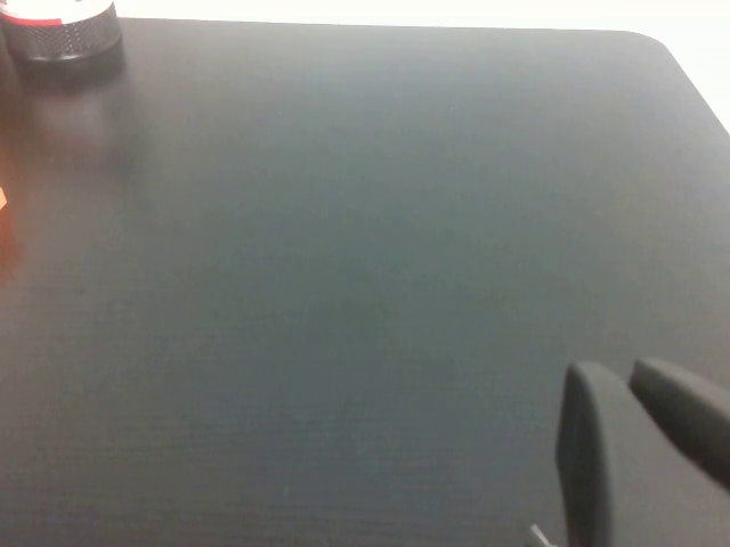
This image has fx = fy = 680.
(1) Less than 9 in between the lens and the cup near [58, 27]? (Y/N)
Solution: N.
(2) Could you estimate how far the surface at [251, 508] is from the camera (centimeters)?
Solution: 24.3 cm.
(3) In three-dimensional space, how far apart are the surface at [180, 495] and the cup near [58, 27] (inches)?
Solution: 14.9 in.
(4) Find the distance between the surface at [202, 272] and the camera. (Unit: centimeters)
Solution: 33.2 cm.
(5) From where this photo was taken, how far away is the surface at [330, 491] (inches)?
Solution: 9.8 in.
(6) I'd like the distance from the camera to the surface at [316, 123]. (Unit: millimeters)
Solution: 443 mm.
